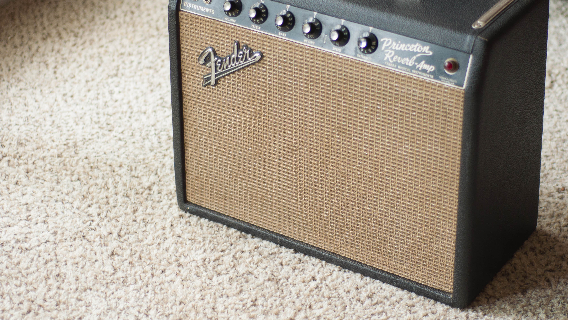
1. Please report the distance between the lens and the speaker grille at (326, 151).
~179 centimetres
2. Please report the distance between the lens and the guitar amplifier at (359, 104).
~173 centimetres
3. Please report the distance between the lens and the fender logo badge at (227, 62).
~181 centimetres
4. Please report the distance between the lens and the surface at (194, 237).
~195 centimetres
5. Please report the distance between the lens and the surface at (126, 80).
~238 centimetres
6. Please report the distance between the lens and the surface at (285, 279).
~187 centimetres
